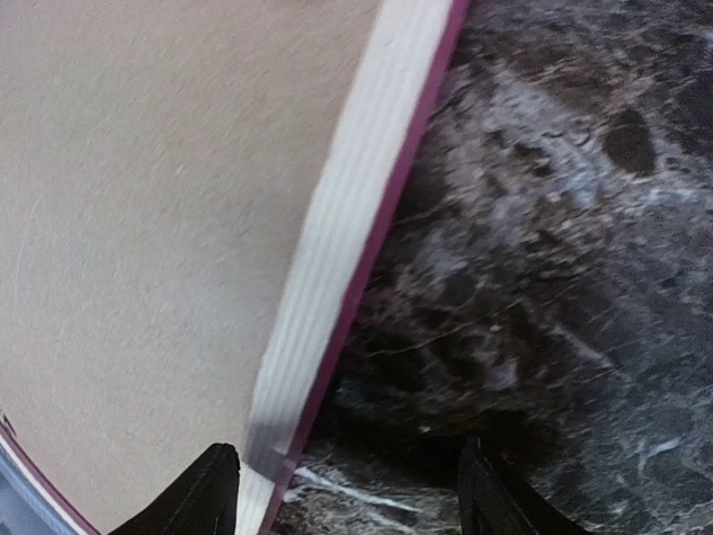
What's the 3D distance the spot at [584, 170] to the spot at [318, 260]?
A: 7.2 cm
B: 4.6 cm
A
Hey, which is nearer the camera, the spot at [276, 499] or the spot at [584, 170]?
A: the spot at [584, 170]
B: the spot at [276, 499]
A
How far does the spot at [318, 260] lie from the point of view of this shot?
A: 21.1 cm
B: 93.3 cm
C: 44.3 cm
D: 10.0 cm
D
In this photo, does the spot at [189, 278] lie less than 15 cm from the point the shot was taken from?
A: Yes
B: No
A
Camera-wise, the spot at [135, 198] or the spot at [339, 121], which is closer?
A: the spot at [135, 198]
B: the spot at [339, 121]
B
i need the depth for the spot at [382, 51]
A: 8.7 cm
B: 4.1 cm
A
